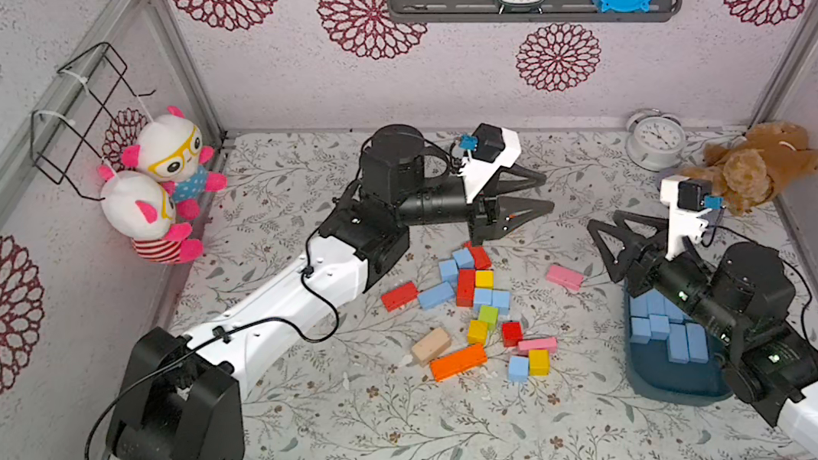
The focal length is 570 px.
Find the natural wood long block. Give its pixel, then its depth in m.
(431, 346), 0.906 m
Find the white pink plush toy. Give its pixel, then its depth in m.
(137, 206), 0.842 m
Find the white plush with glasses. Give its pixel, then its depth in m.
(171, 148), 0.954 m
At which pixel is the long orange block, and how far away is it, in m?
(454, 364), 0.907 m
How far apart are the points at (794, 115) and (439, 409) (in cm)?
91.8
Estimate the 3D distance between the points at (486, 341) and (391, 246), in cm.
39.4
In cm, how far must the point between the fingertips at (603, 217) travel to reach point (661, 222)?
7.1
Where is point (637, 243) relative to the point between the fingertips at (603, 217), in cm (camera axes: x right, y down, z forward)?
1.7, 2.4, -8.7
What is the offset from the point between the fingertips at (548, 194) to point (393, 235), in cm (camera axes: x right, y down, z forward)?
-17.9, 4.3, -8.0
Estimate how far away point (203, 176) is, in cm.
105.9
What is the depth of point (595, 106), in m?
1.25
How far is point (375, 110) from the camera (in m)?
1.24
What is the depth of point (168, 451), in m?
0.45
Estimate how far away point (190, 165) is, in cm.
98.9
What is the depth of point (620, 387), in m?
0.89
